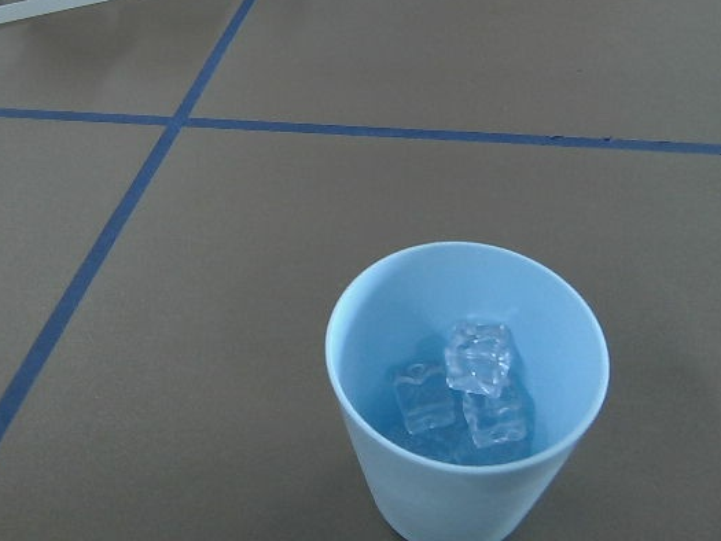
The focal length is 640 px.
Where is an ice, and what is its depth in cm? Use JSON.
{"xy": [481, 352], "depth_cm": 21.2}
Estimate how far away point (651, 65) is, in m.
0.44
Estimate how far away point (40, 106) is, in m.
0.43
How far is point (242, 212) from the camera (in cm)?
34.8
